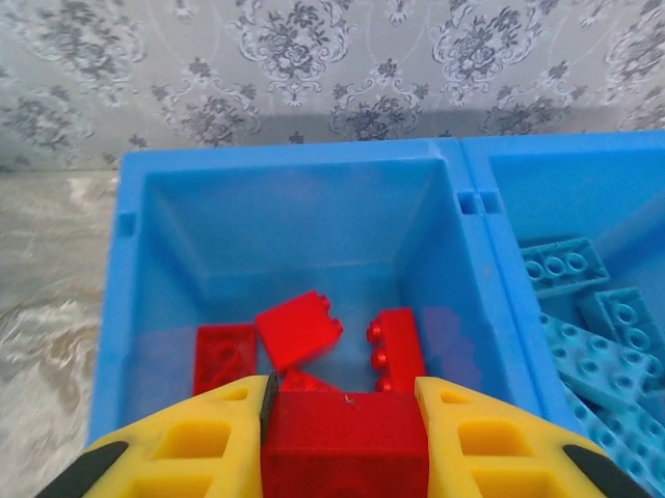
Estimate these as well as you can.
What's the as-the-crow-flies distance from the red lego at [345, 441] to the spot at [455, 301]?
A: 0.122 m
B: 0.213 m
A
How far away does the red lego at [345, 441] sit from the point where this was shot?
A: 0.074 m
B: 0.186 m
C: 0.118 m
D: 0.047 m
A
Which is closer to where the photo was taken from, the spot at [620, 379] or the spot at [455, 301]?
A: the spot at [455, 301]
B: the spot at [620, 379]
A
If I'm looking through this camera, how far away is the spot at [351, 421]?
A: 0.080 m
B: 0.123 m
A
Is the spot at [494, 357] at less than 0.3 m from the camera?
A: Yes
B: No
A
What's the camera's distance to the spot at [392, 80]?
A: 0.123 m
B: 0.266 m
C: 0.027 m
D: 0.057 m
B
